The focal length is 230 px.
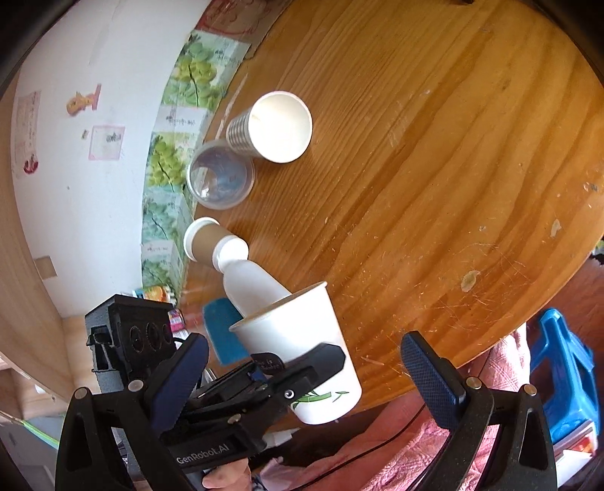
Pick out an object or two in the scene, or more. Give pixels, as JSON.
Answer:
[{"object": "blue stool", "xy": [566, 377]}]

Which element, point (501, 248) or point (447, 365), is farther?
point (501, 248)

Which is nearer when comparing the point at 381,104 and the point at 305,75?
the point at 381,104

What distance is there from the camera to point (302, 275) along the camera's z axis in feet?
0.855

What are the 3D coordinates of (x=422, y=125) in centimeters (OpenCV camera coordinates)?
(9.2, -11.1, 14.3)

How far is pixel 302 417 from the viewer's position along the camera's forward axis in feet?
0.445

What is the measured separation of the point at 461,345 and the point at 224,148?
32.3cm

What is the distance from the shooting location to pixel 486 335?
13.5 cm

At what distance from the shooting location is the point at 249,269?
258 mm

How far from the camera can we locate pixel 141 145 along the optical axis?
327 mm

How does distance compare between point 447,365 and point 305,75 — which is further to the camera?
point 305,75

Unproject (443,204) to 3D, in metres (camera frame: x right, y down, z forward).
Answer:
(0.103, -0.046, 0.148)

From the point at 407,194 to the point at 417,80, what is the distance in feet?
0.346

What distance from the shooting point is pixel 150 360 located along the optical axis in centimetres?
11.8

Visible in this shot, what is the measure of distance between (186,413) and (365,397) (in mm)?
190

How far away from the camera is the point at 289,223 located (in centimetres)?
26.1

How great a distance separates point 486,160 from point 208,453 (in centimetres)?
23.9

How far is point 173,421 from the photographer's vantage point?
0.207 feet
